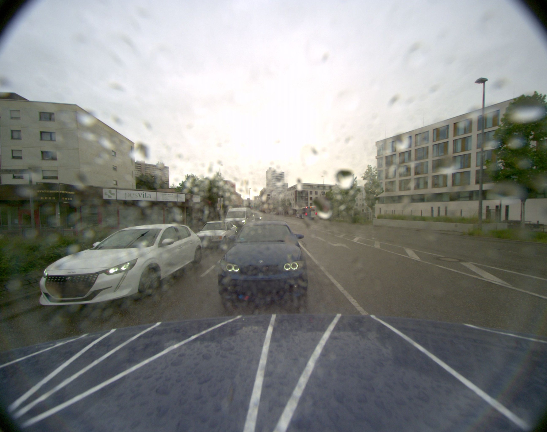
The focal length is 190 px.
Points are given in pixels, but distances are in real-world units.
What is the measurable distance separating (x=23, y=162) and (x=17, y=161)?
0.73 m

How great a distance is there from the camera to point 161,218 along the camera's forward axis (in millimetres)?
19454

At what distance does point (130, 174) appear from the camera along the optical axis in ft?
136

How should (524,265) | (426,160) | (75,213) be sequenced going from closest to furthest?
(524,265) < (75,213) < (426,160)

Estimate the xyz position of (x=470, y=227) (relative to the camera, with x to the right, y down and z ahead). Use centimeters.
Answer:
(1331, 64, 1306)

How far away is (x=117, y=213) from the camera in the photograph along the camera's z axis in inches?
647

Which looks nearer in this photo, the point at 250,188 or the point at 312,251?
the point at 312,251

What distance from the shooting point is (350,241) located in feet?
37.2

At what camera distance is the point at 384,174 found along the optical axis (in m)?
49.6

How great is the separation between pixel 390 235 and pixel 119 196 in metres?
21.1

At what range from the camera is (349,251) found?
835cm

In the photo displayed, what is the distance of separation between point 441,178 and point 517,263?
147 feet

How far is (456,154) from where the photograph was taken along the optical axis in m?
37.8

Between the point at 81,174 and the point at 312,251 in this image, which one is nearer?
the point at 312,251

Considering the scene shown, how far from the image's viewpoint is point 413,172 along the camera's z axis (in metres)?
44.0

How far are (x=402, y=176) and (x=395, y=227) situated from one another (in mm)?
35037

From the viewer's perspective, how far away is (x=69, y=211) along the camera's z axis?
17335mm

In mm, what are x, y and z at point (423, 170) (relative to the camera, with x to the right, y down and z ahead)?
(33040, -10472, 42714)

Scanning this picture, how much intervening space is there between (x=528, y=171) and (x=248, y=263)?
16864mm

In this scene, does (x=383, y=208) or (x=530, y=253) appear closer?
(x=530, y=253)

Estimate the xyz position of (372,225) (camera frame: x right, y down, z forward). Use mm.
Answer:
(11385, 872, 22411)

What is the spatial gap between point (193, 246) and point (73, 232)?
1627 cm

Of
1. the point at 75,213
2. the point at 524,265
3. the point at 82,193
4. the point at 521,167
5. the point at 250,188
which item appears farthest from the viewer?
the point at 250,188
